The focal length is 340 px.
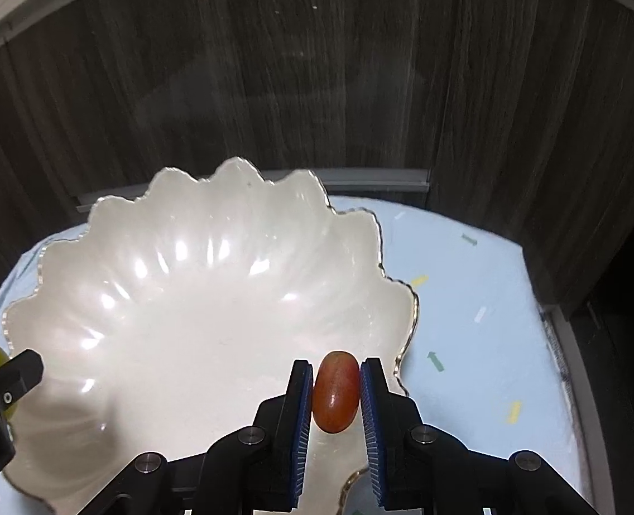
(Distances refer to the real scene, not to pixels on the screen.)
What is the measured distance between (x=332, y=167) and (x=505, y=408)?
0.364 meters

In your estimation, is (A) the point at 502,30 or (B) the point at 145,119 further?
(B) the point at 145,119

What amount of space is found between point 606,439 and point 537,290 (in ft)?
1.217

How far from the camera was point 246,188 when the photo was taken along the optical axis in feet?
0.866

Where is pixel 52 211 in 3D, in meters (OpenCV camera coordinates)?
(-0.504, -0.097, 0.509)

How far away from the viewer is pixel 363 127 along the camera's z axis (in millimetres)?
409

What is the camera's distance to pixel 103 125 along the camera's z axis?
0.397m

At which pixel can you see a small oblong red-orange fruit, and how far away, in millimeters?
(336, 392), 104 millimeters

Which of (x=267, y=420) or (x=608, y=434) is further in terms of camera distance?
(x=608, y=434)

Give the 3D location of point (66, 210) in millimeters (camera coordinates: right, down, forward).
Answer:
(-461, -95, 508)

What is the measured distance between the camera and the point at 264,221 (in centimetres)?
26.1

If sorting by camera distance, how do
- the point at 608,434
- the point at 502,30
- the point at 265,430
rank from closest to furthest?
the point at 265,430 < the point at 502,30 < the point at 608,434

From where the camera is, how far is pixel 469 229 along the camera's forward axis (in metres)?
0.282

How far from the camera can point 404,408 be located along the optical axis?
0.085 meters

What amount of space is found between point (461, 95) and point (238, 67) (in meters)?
0.267

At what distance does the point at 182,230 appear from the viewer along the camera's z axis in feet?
0.889

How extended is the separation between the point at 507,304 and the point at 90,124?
54.7cm

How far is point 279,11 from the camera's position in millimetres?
302
